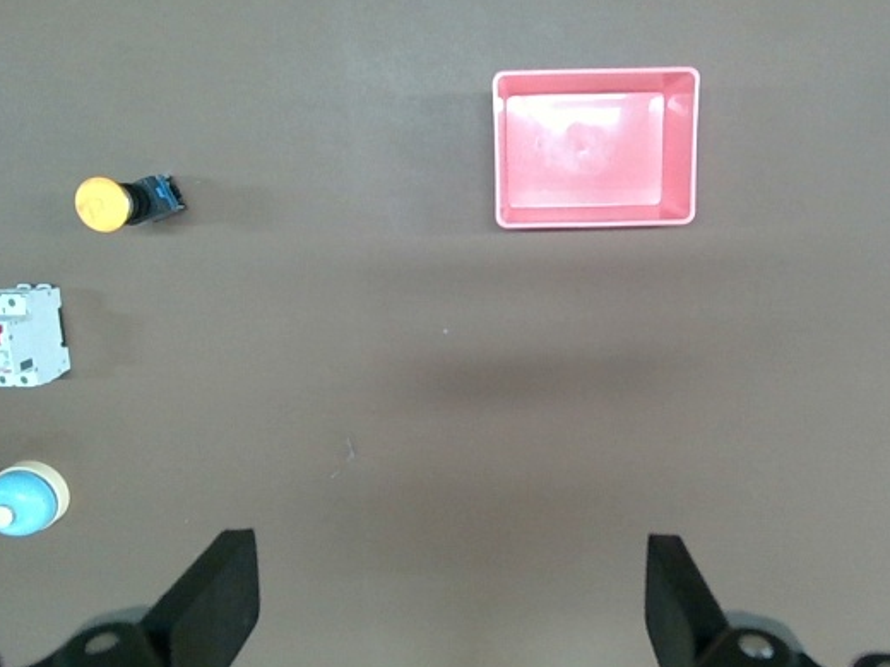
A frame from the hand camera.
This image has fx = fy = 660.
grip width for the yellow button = 4 cm
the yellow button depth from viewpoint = 47 cm
